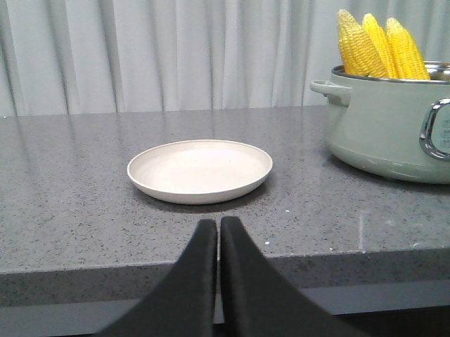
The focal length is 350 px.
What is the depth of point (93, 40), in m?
0.851
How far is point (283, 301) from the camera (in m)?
0.070
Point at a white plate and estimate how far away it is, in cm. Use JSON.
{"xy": [205, 171], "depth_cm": 50.0}
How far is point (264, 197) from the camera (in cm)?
43.5
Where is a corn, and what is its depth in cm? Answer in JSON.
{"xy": [408, 60], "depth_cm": 54.7}
